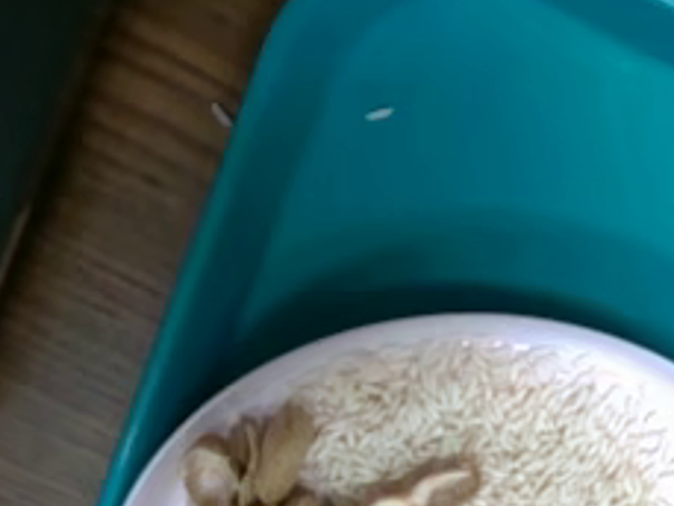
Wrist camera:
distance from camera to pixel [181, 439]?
0.230 metres
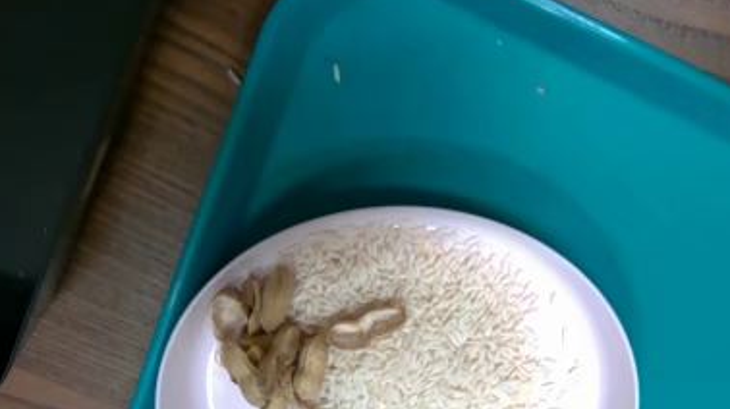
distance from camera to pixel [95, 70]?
0.221 metres
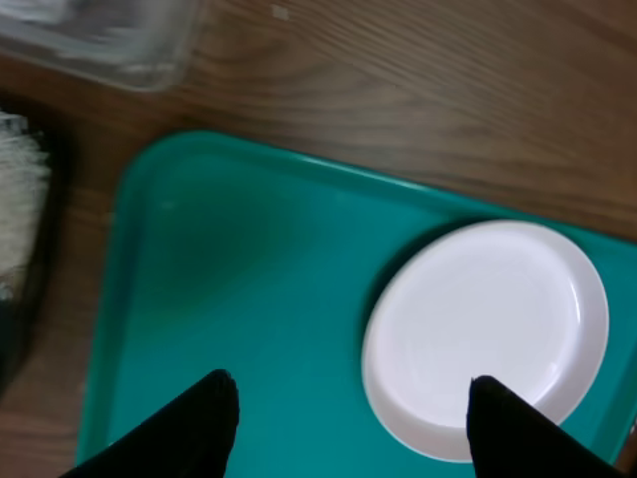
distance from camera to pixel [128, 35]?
0.242 metres
